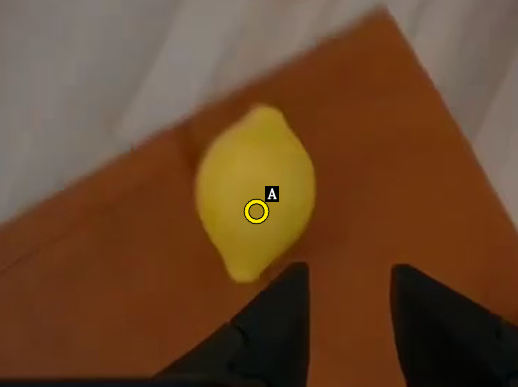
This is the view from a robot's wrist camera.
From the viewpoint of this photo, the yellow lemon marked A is 16 cm away.
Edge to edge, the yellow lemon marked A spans 5 cm.
